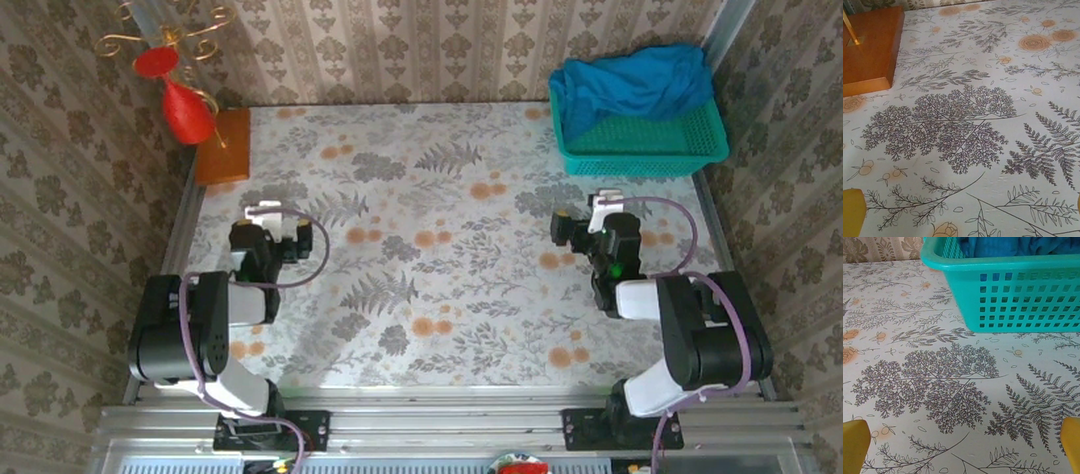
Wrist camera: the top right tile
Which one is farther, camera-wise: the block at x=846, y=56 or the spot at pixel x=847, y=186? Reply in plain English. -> Of the two, the block at x=846, y=56 and the spot at pixel x=847, y=186, the farther is the block at x=846, y=56.
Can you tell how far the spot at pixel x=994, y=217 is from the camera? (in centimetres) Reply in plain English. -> In camera coordinates, the spot at pixel x=994, y=217 has a depth of 14.7 cm.
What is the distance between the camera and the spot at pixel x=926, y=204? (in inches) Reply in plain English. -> In camera coordinates, the spot at pixel x=926, y=204 has a depth of 6.3 in.
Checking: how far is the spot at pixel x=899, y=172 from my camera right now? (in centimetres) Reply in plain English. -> The z-distance from the camera to the spot at pixel x=899, y=172 is 18.3 cm.
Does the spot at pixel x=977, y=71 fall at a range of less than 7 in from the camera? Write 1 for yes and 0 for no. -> 0
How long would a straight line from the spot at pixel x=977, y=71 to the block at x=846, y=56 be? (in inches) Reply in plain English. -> The spot at pixel x=977, y=71 and the block at x=846, y=56 sit about 7.1 in from each other.
